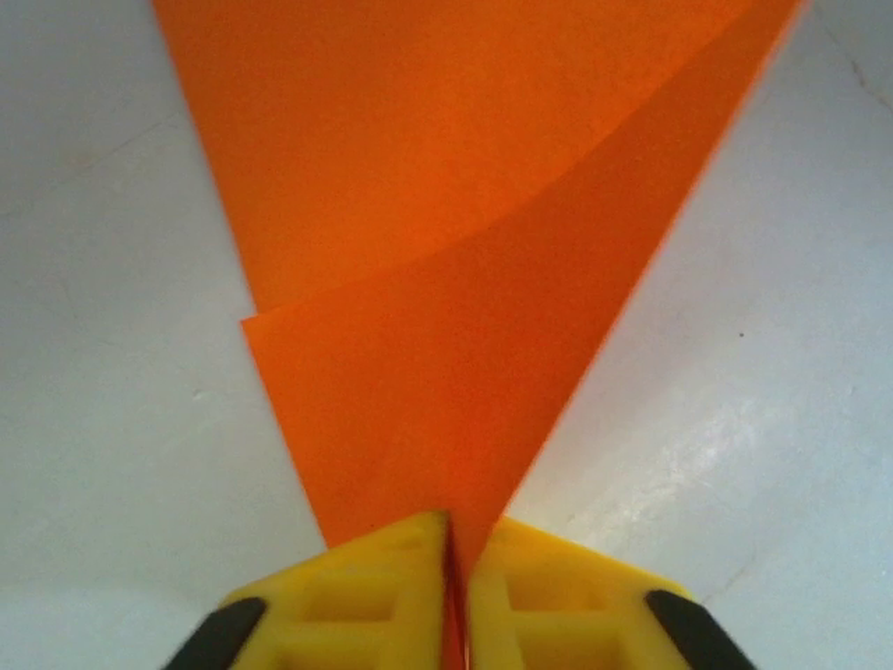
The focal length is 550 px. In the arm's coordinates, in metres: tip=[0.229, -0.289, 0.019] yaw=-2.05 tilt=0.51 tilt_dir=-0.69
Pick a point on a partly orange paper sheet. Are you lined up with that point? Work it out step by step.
Partly orange paper sheet: pixel (454, 177)
Where the gripper would land: (454, 531)
Error right in the image ≈ 0.000 m
Error up in the image ≈ 0.062 m
Image right, in the arm's axes = (cos(yaw), sin(yaw)) = (cos(-2.05), sin(-2.05)) = (-0.461, -0.887)
Image up, in the arm's axes = (-sin(yaw), cos(yaw)) = (0.887, -0.461)
Move = error right × image right + error up × image up = 0.000 × (-0.461, -0.887) + 0.062 × (0.887, -0.461) = (0.055, -0.029) m
Target = tip + move = (0.229, -0.289) + (0.055, -0.029) = (0.284, -0.318) m
Distance to move = √(0.055² + (-0.029)²) = 0.062 m
Lined up (within 0.02 m)? 0.062 ≥ 0.02, so no
